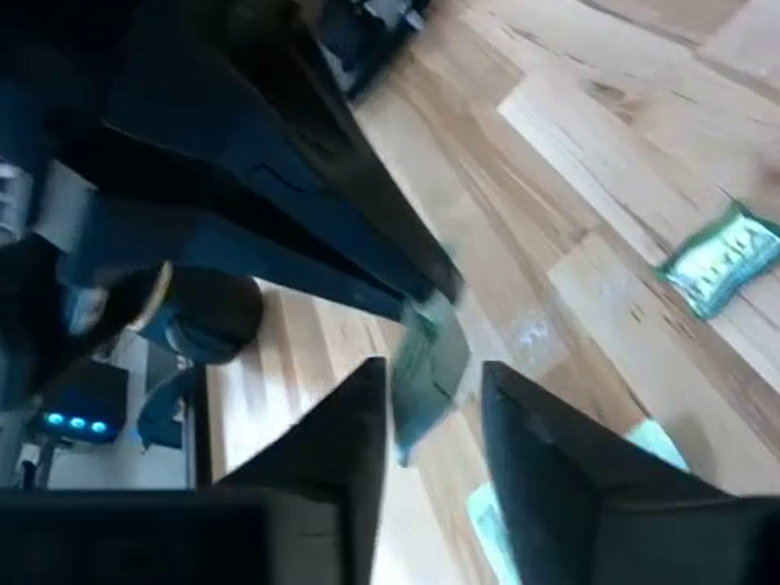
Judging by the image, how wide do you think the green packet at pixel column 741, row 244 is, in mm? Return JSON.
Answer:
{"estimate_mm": 31}
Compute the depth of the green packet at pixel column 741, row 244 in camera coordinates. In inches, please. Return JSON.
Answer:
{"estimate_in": 8.8}
